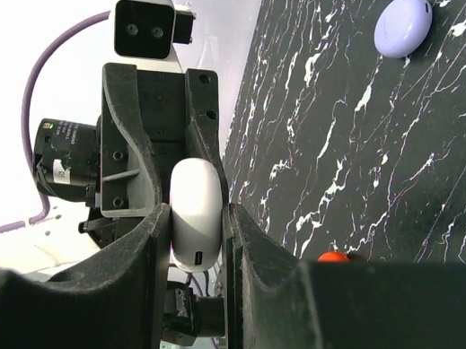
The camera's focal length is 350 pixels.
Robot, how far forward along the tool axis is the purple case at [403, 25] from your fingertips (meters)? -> approx. 0.176 m
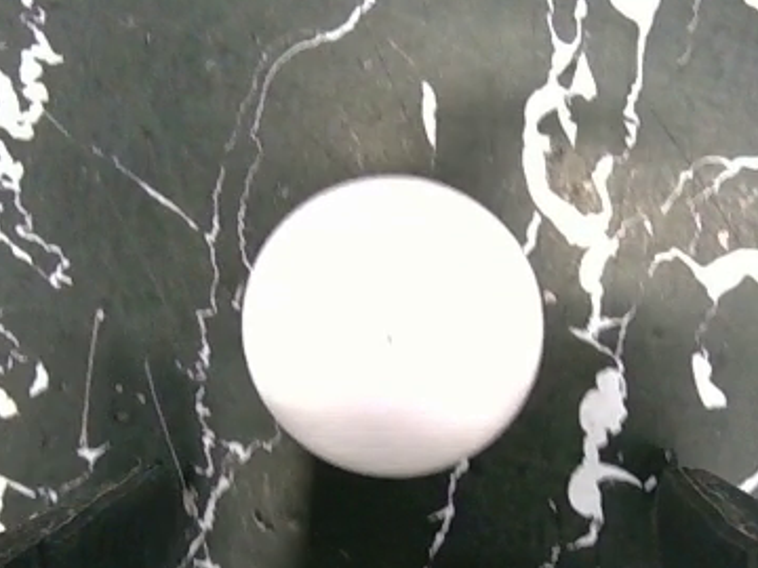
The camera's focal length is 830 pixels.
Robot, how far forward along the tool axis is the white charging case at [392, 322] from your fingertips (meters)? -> approx. 0.009 m
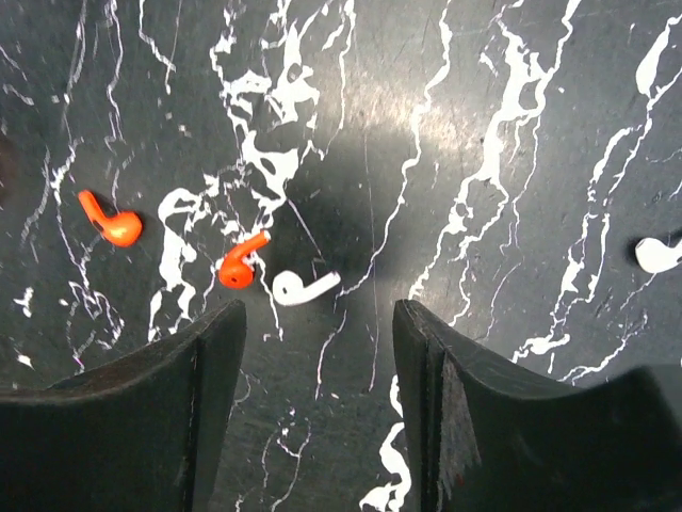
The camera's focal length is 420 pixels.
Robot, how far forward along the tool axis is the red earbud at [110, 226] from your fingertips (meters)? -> approx. 0.055 m
